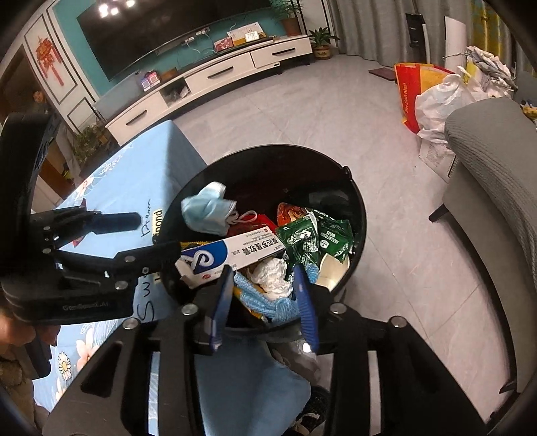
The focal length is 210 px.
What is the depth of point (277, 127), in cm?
104.9
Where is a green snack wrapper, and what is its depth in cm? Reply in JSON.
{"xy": [299, 235], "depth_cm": 25.9}
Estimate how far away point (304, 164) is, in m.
0.249
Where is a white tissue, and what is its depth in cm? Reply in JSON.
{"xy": [269, 274], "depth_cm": 24.0}
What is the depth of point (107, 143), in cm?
139.5
